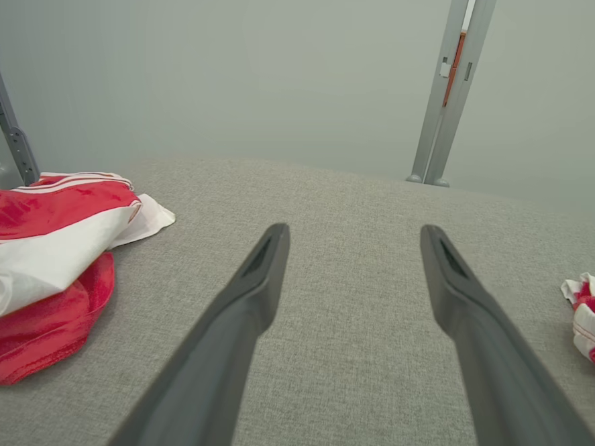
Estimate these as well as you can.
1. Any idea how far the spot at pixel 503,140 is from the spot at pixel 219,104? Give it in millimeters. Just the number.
644
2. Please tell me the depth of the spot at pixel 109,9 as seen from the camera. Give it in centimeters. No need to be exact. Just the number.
69
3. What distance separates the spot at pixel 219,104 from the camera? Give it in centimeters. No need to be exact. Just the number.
76
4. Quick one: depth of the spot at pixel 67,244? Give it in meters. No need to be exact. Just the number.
0.25
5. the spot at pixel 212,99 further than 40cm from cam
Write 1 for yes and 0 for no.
1
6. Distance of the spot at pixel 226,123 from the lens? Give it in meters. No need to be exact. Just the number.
0.78
